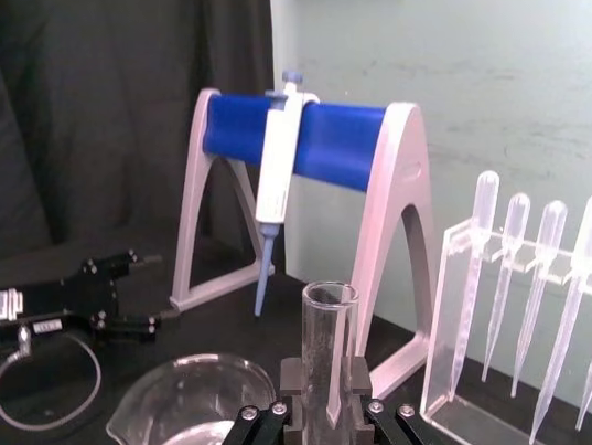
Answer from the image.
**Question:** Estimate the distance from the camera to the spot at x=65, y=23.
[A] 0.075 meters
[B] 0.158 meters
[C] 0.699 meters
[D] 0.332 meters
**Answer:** [C]

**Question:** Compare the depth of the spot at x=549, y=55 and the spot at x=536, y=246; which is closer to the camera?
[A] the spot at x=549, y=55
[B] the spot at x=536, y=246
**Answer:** [B]

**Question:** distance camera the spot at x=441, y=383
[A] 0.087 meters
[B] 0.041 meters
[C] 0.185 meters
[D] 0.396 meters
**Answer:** [D]

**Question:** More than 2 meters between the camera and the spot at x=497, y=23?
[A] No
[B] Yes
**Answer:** [A]

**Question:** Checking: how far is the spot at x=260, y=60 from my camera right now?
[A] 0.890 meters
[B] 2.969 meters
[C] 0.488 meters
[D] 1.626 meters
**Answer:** [A]

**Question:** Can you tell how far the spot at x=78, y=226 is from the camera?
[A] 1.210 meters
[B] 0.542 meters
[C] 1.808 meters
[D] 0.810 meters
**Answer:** [D]

